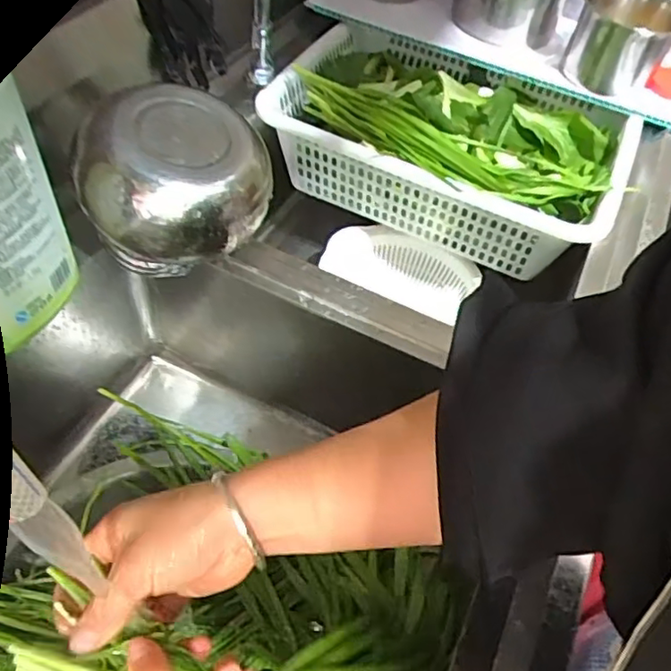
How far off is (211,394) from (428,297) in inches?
13.08

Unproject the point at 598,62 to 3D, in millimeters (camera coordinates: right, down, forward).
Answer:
(354, -367, 853)

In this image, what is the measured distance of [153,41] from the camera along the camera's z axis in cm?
67.4

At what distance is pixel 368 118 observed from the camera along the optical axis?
0.754m

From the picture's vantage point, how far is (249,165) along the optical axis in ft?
1.908

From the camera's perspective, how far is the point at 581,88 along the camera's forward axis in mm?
878

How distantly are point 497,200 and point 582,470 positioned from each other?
0.453m

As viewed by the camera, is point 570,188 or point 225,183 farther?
point 570,188

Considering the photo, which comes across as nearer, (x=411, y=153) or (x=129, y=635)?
(x=129, y=635)

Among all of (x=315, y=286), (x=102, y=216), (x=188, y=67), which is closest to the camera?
(x=102, y=216)

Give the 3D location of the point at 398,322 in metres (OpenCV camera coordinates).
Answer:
(0.057, -0.012, 0.571)

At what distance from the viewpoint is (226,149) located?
21.40 inches

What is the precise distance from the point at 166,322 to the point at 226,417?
13.1 centimetres

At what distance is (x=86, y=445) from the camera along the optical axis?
0.663 meters

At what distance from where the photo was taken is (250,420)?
731 millimetres

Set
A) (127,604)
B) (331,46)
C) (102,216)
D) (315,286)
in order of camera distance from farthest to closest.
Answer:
(331,46) → (315,286) → (102,216) → (127,604)

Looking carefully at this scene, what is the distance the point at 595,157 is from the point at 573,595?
61.6 cm

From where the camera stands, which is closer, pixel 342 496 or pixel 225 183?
pixel 342 496

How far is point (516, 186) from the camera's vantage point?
2.329ft

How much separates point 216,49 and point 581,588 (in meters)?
0.664

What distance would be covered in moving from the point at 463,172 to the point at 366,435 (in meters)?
0.441

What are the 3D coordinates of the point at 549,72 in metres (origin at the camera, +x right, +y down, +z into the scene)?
(0.305, -0.375, 0.903)

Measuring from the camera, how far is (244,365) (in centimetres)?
70.8
